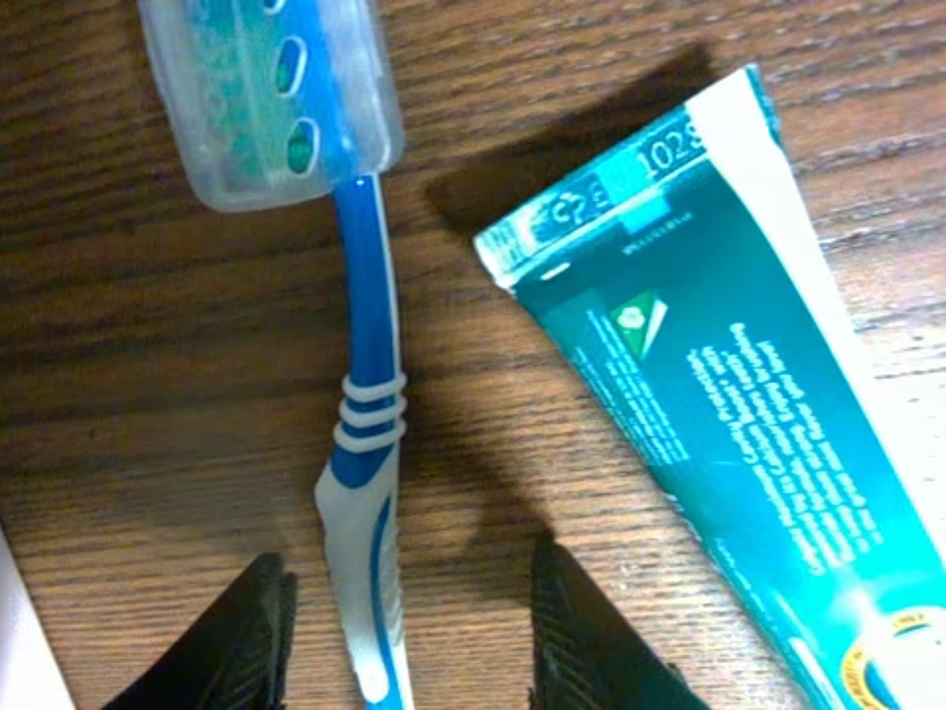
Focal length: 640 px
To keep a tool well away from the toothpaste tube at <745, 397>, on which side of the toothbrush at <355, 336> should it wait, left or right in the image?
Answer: left
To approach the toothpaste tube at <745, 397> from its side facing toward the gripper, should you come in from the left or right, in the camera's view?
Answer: left
